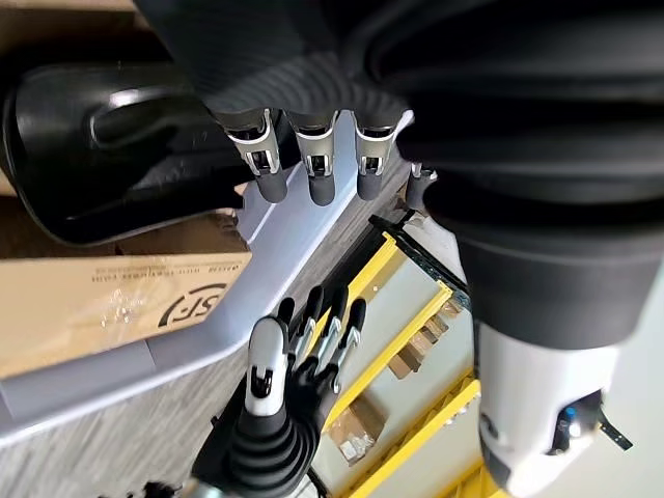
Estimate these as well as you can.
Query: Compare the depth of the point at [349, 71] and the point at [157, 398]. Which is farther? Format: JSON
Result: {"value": "point at [157, 398]"}
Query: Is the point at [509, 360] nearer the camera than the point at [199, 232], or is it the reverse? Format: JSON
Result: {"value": "point at [509, 360]"}
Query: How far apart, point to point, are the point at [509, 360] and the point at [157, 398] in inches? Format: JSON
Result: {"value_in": 51.1}
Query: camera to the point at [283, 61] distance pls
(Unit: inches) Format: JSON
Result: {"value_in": 2.8}
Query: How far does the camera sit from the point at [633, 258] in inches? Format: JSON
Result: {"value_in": 2.1}
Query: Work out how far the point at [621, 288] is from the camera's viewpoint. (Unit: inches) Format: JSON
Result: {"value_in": 2.4}
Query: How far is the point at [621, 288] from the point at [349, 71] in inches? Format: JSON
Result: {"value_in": 2.7}
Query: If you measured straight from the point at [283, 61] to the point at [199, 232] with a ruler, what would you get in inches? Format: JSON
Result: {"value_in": 12.6}
